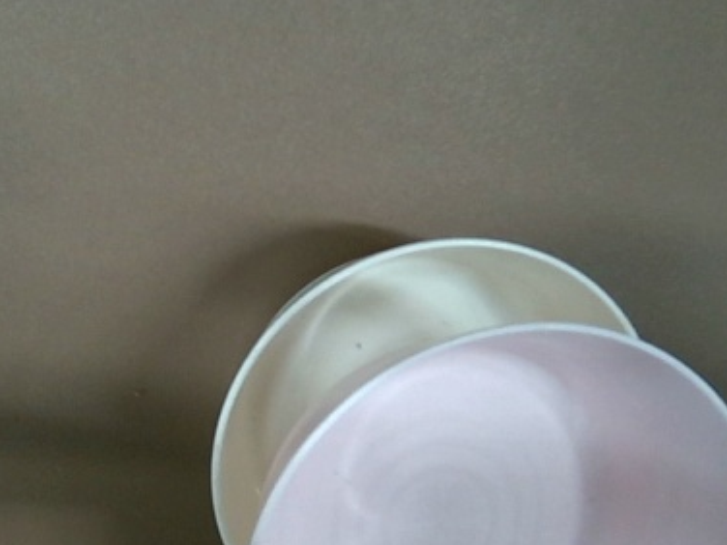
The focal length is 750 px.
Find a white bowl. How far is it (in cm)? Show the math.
Pixel: (366, 337)
Endpoints: (213, 450), (561, 261)
Span in the image = √((561 - 213)² + (450 - 261)²) = 396 px
Actual span ≈ 10.9 cm
Depth = focal length · actual span / span in the image = 750 · 10.9 / 396 = 20.6 cm
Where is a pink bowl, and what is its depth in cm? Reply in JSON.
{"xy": [524, 520], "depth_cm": 17.8}
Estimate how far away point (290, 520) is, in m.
0.171
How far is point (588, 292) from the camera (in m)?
0.208
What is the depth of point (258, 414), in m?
0.208
